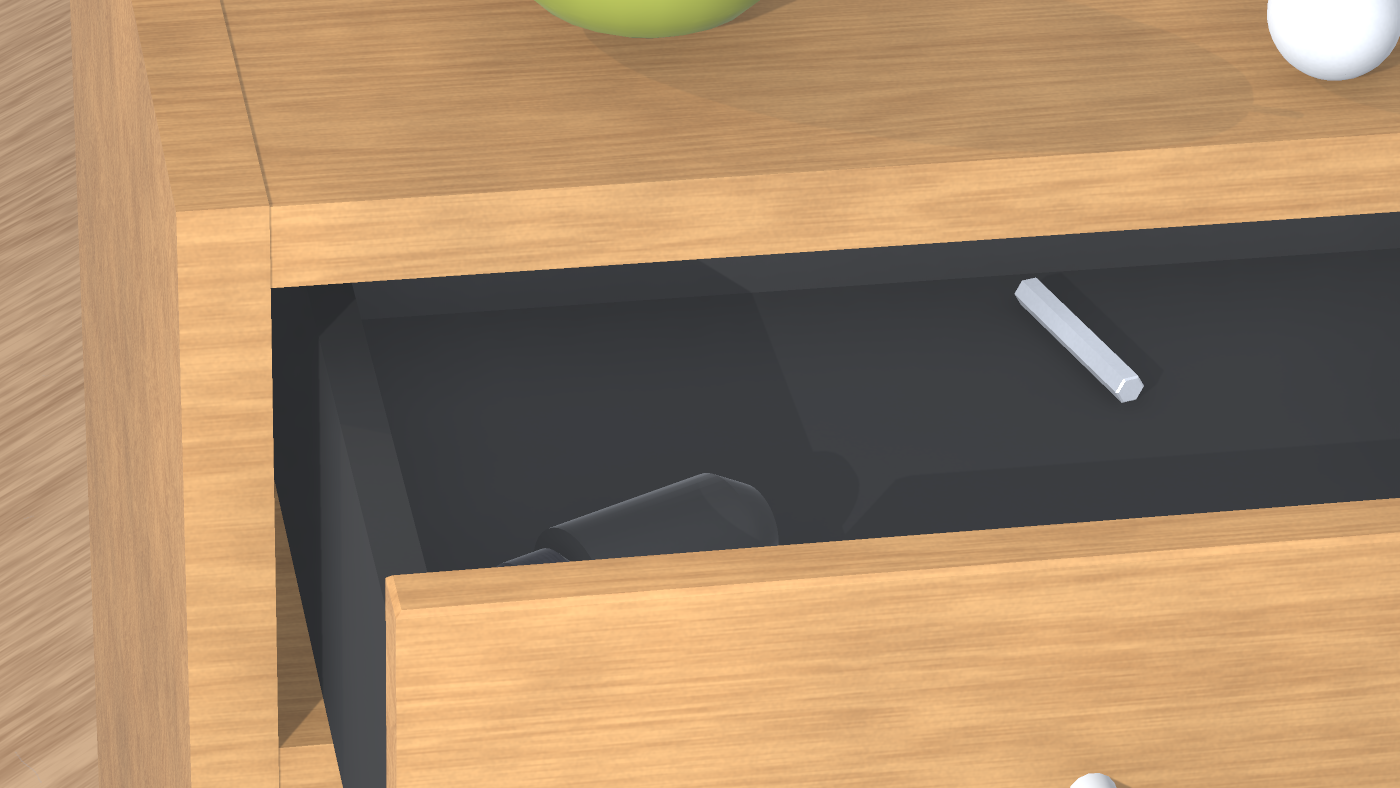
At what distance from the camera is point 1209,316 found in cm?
110.7

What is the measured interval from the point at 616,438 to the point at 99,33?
0.419ft

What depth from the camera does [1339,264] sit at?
1127 mm

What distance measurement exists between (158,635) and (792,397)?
0.135 m

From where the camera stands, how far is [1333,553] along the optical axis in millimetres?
870

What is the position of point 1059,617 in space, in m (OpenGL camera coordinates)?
(0.056, -0.035, -0.866)

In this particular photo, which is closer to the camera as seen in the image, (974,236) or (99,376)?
(974,236)

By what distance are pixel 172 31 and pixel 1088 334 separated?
21.3cm

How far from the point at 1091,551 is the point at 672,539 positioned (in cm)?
14.2

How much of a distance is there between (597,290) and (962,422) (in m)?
0.084

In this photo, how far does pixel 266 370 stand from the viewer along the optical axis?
3.059 feet

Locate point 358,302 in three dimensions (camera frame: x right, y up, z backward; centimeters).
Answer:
(-6.8, 1.8, -109.5)

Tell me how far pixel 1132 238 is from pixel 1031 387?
0.179 ft

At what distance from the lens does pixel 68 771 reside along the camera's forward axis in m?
2.720

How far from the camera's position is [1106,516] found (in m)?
1.040

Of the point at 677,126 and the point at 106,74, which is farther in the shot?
the point at 106,74

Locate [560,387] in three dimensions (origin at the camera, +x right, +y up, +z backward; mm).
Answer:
(-27, 1, -1076)

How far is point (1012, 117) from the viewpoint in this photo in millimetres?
951

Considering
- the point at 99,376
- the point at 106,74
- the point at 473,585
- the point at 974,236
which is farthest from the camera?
the point at 99,376

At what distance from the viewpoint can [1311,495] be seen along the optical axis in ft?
3.441

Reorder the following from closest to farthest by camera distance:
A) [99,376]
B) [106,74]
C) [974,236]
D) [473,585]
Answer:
[473,585], [974,236], [106,74], [99,376]

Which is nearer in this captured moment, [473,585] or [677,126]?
[473,585]

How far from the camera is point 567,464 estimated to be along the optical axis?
3.450 feet
